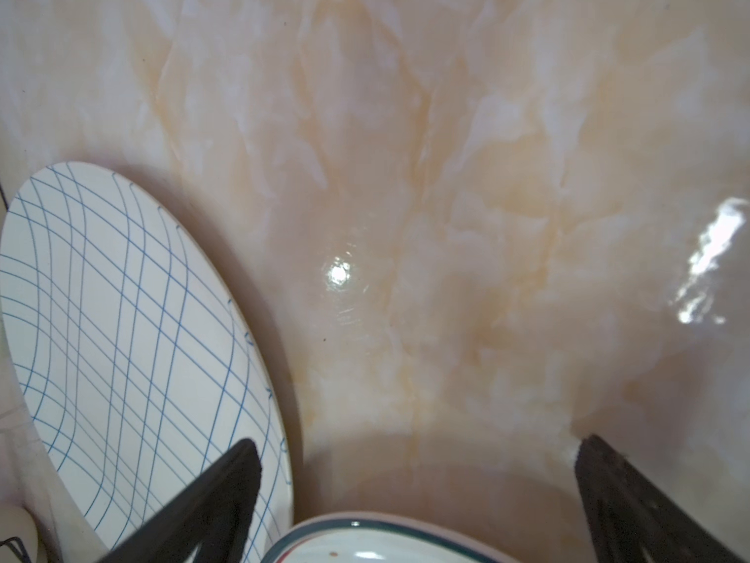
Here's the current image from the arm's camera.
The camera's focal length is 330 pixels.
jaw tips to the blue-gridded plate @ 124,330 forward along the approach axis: 9.1 cm
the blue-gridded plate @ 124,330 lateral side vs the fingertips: left
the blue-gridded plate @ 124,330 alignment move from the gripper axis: left 16.2 cm, then down 2.5 cm
